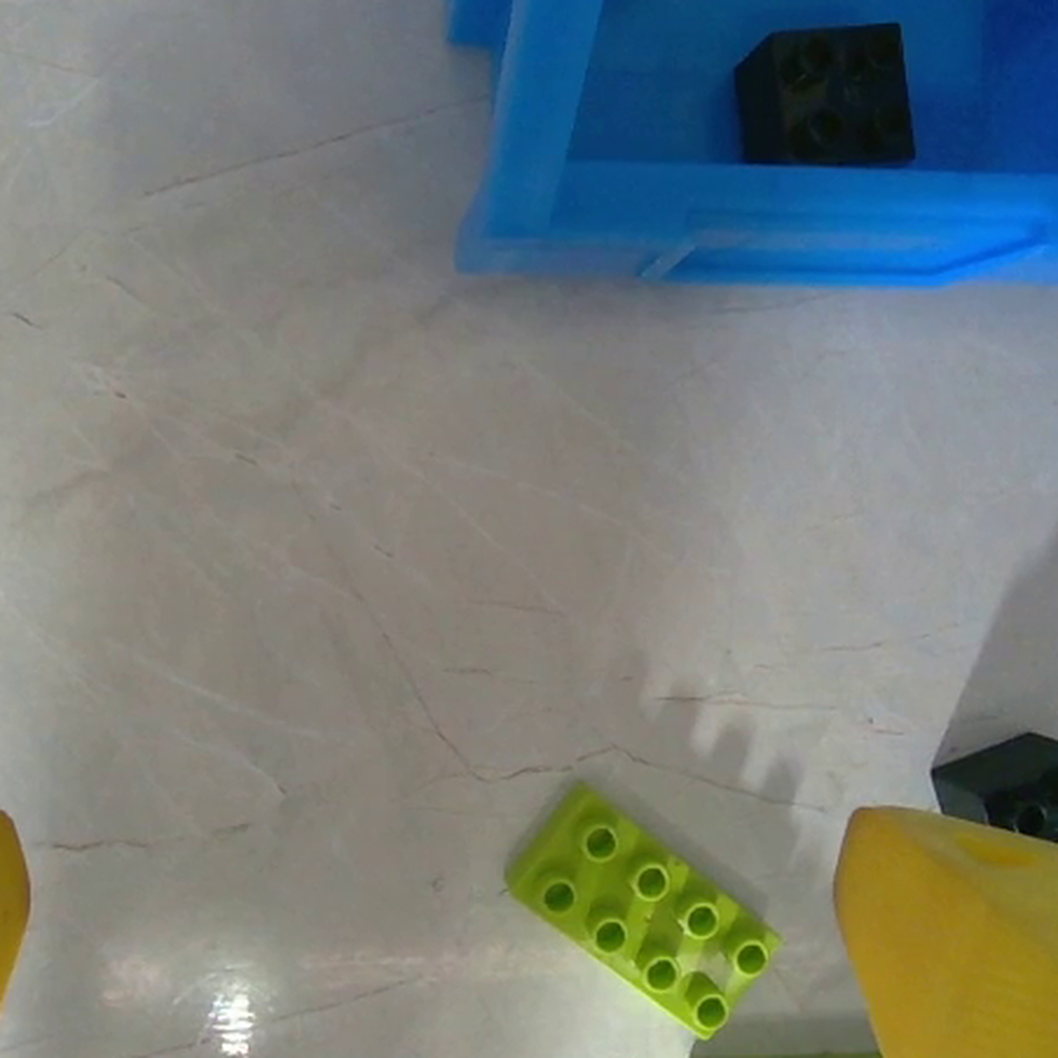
From the image, estimate how long the green lego seen at 600,878 really is. (Unit: cm) Digits only.
6.5
How much jaw opening does the green lego seen at 600,878 require? (Unit: cm) Digits only.
3.0
What depth does the camera see the green lego seen at 600,878 at? (Unit: cm) Digits only.
22.0
Checking: how far is the blue tray from my camera right now? (Unit: cm) Digits only.
21.2
